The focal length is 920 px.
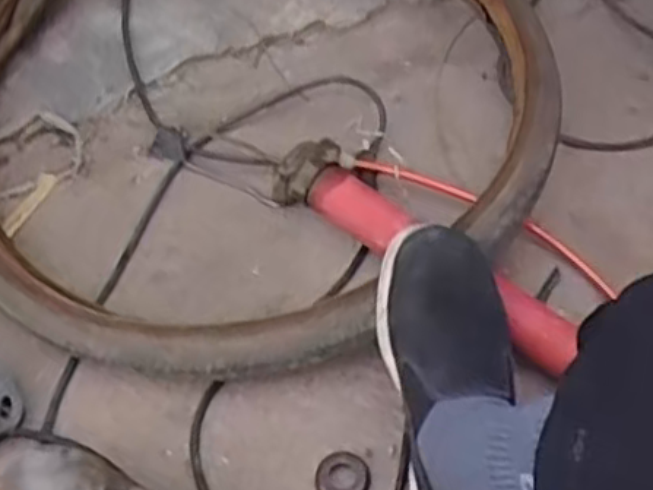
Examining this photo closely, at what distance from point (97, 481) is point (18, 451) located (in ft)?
0.302

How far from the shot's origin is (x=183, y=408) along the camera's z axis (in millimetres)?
745

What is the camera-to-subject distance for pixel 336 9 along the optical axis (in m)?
1.008

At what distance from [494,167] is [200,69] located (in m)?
0.322

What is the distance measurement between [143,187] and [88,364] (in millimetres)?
194

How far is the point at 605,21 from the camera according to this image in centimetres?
99.4

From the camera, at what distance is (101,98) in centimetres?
94.4

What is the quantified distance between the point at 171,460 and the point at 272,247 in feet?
0.674

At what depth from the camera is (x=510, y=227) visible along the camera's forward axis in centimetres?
73.8

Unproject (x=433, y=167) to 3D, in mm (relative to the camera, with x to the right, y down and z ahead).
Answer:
(109, -79, 931)

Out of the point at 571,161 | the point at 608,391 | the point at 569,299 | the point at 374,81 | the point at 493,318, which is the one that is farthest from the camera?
the point at 374,81

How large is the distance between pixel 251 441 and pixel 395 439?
11.1cm

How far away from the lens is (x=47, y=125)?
923mm

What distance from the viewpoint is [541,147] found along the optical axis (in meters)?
0.777

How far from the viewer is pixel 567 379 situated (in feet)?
1.790

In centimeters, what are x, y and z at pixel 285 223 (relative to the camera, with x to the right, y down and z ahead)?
(-3.7, -2.0, 84.0)

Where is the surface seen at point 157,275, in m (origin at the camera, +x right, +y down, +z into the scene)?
(-0.146, 0.026, 0.811)

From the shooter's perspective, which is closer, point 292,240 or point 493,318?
point 493,318

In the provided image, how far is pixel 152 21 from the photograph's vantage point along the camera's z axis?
0.983 metres

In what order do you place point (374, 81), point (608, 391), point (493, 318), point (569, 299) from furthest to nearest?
point (374, 81) → point (569, 299) → point (493, 318) → point (608, 391)

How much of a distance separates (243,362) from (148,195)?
235 mm

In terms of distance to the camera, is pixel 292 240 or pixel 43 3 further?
pixel 43 3

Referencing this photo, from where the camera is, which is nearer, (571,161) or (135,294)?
(135,294)
